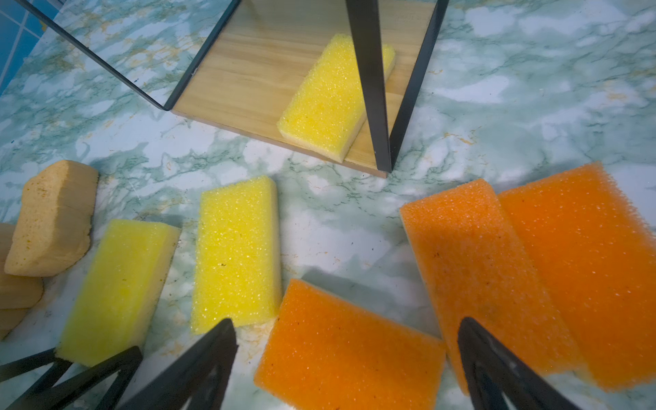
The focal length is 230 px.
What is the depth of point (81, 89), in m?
0.36
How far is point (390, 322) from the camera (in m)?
0.16
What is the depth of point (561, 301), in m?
0.14
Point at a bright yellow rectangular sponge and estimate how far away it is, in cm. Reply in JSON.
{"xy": [237, 289], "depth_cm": 18.2}
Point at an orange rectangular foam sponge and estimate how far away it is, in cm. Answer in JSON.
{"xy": [342, 359], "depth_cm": 15.4}
